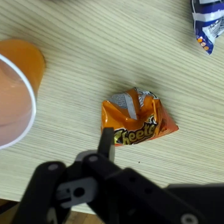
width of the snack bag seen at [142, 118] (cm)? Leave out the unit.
7.9
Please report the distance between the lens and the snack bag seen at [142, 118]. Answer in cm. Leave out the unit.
25.9
